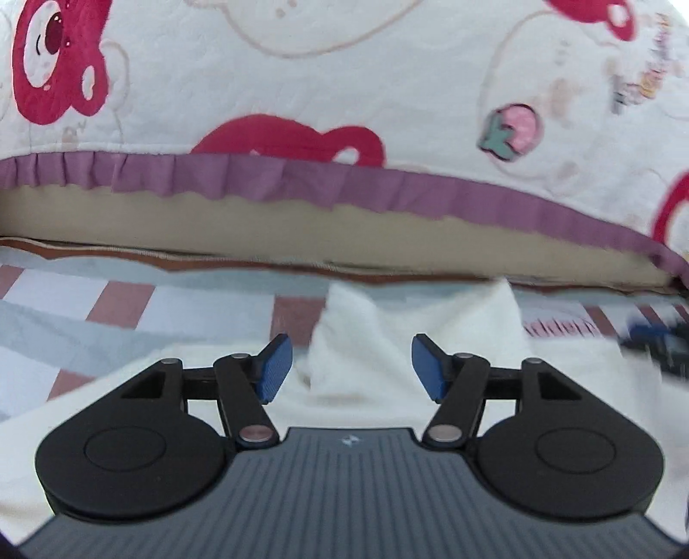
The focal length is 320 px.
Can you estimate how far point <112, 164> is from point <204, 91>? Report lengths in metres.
0.136 m.
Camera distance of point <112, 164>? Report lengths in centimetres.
27.1 cm.
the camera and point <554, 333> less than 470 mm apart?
Yes.
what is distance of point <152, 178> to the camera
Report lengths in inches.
11.3 in.
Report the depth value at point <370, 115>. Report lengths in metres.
0.277 m.
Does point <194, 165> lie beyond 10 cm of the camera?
Yes.
